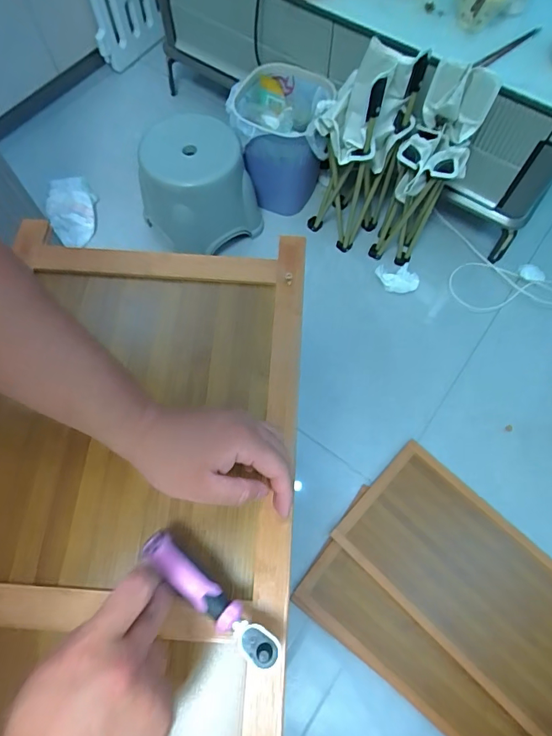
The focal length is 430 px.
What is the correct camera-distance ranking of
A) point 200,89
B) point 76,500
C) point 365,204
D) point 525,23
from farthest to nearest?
point 200,89
point 365,204
point 525,23
point 76,500

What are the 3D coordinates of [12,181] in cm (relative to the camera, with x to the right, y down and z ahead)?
(-52.5, -37.2, 85.9)

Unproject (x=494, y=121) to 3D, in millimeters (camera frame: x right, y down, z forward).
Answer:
(450, -507, 884)

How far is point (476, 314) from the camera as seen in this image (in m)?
1.188

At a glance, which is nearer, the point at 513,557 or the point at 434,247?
the point at 513,557

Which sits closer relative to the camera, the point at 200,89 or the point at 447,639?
the point at 447,639

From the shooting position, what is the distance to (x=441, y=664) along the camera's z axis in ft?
2.879

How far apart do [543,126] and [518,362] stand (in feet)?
1.802

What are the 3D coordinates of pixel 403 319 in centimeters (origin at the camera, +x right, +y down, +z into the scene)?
(36.6, -13.8, 123.1)

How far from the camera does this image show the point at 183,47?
4.286 ft

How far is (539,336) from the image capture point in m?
1.145

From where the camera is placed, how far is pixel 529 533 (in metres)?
0.969

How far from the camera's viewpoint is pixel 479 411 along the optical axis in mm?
1092

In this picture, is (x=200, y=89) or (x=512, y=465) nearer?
(x=512, y=465)

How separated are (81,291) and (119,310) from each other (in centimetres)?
4.7

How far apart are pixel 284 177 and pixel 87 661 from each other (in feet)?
3.867

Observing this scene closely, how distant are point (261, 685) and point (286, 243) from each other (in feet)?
1.332

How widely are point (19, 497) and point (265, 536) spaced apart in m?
0.221

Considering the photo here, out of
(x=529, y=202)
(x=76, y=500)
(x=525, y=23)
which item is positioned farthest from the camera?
(x=529, y=202)

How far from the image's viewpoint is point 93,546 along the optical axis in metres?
0.365

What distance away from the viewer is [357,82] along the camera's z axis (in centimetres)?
88.1

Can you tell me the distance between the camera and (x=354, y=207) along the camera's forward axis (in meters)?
1.202

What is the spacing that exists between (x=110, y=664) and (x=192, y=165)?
3.610 ft
